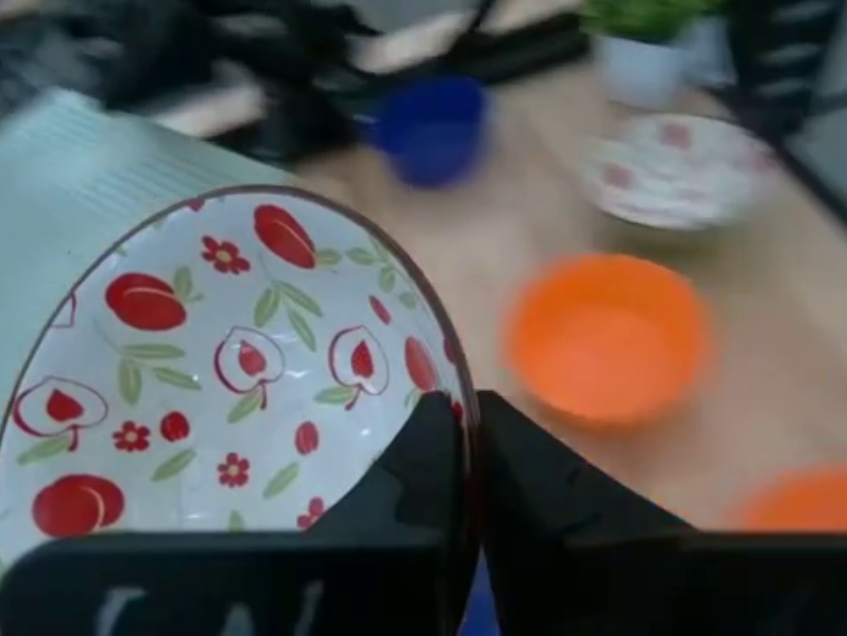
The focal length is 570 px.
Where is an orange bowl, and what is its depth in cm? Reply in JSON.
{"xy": [607, 327], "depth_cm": 38.9}
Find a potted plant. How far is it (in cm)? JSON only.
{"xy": [627, 43], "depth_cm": 47.1}
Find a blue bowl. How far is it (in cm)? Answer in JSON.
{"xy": [427, 129], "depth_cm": 55.9}
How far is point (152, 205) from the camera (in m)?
0.343
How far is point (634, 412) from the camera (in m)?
0.336
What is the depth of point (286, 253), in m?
0.135
